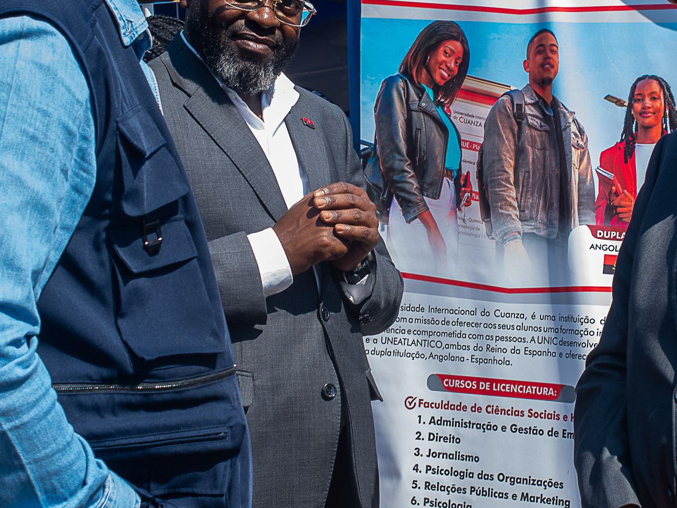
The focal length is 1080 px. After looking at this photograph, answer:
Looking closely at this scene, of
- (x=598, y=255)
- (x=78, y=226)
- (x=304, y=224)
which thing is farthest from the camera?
(x=598, y=255)

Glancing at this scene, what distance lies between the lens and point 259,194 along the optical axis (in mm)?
2415

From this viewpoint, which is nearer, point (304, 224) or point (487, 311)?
point (304, 224)

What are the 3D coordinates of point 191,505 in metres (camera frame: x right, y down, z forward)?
(-0.19, 0.33, 1.47)

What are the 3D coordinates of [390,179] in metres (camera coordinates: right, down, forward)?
(0.15, -0.21, 3.01)

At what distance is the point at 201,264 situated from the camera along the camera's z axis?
1461 mm

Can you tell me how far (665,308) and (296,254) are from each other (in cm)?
81

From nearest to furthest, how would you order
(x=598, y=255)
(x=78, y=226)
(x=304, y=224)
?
(x=78, y=226), (x=304, y=224), (x=598, y=255)

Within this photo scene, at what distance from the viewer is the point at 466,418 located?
2.96 meters

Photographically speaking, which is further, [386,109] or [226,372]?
[386,109]

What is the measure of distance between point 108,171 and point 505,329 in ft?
5.69

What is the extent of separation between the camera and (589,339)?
280 cm

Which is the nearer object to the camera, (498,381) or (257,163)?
(257,163)

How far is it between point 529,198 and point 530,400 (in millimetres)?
537

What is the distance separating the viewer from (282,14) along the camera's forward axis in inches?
99.2

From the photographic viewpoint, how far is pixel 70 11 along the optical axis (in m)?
1.33

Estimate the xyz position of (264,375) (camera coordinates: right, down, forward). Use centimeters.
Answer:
(-16, 26, 238)

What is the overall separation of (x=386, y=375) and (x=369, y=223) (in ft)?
2.64

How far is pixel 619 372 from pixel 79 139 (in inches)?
45.5

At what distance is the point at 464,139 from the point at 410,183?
0.66 feet

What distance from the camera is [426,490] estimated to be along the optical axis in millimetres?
3020

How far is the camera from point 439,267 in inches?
117

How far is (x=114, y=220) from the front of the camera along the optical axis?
1.38 m
